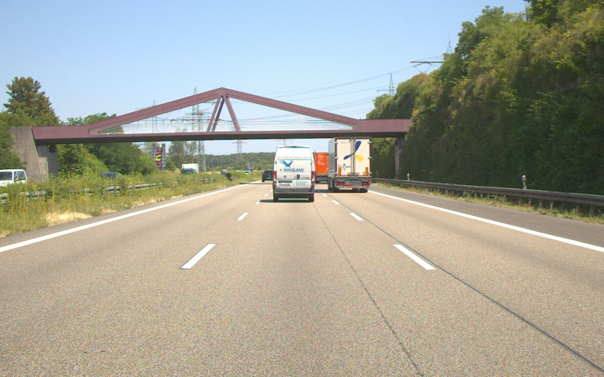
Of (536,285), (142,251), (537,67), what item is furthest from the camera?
(537,67)

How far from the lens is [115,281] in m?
15.4

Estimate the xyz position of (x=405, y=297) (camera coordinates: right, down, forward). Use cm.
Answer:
(124, 130, 1382)

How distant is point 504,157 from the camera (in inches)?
2727

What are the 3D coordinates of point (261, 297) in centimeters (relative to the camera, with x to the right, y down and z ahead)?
(-48, 128, 1361)

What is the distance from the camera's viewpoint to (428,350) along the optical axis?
9.74 meters

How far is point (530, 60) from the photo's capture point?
66.0 m

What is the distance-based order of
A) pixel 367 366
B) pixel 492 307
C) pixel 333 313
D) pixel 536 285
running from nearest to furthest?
pixel 367 366
pixel 333 313
pixel 492 307
pixel 536 285

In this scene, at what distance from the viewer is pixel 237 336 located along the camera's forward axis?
10.4m

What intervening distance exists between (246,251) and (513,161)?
4521 cm

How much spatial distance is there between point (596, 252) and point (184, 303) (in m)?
10.9

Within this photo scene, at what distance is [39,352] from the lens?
9484mm

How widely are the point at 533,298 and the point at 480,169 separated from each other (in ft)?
210

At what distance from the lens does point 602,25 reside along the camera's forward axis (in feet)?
154

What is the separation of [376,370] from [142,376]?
1765 millimetres

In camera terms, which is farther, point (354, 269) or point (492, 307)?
point (354, 269)

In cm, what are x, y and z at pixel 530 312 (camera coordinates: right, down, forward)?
(248, 133, 1246)

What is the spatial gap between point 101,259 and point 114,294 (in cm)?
528

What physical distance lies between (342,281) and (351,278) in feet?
1.01

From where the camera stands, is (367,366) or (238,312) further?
(238,312)

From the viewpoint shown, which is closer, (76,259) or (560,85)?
(76,259)

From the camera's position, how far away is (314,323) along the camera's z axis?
11.3m

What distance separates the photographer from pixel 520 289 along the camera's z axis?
14.8m
